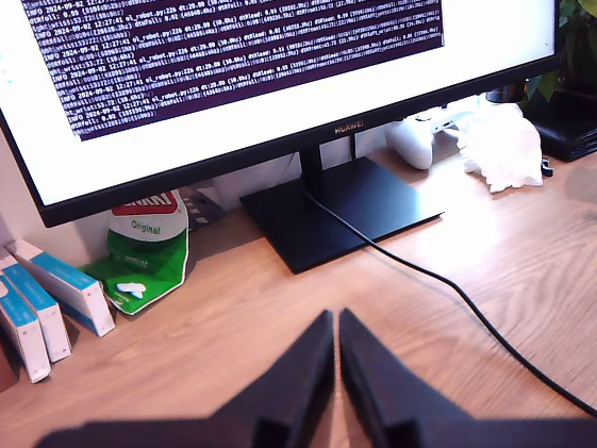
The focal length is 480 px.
Q: How much greater is the camera distance to the spot at (594, 215) than to the monitor at (238, 53)?
[A] 50 mm [B] 70 mm
A: [B] 70 mm
Q: Tell me how far into the scene the spot at (2, 15) sits, measured from the camera.
[A] 614 mm [B] 343 mm
A: [B] 343 mm
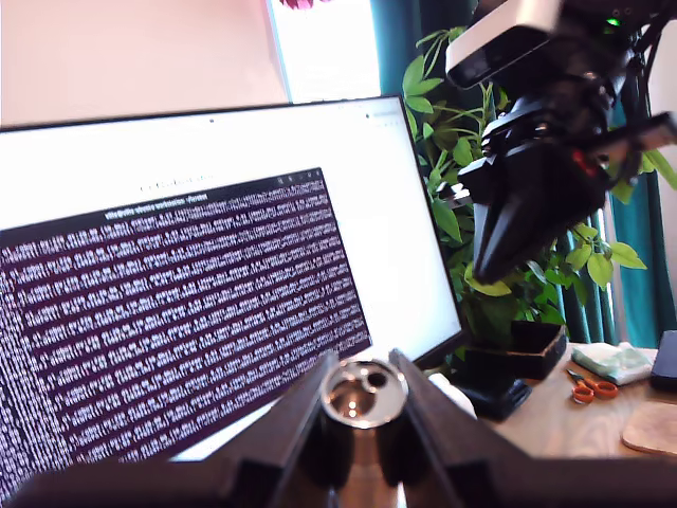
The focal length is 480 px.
Q: How much greater is the camera distance to the spot at (660, 289) than to the metallic laser pointer at (362, 395)?
[A] 19532 mm [B] 9358 mm [C] 2148 mm [D] 4484 mm
A: [C] 2148 mm
Q: Tell me how far into the scene the spot at (234, 54) sits, measured from the camera.
[A] 595 mm [B] 915 mm
A: [A] 595 mm
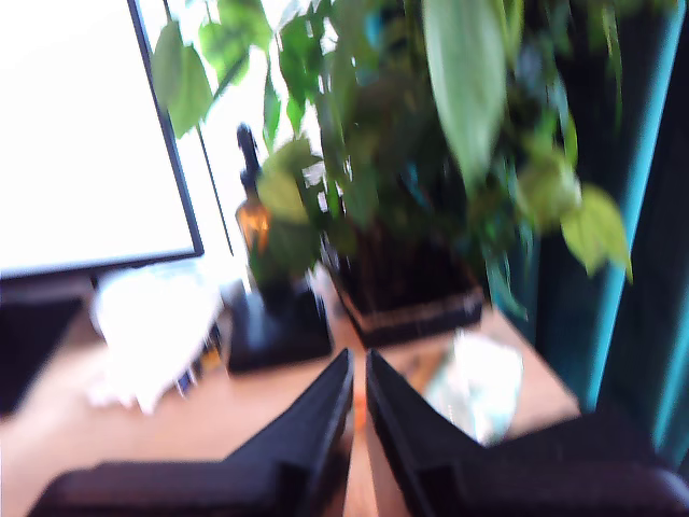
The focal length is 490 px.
Q: How much greater is the camera distance to the spot at (22, 450) than to the spot at (545, 435)?
[A] 16 mm [B] 72 mm [C] 34 mm
A: [B] 72 mm
Q: Tell me how far into the scene the potted plant at (408, 195) sits, measured from the camera.
[A] 408 mm [B] 1477 mm [C] 776 mm [D] 2811 mm
A: [A] 408 mm
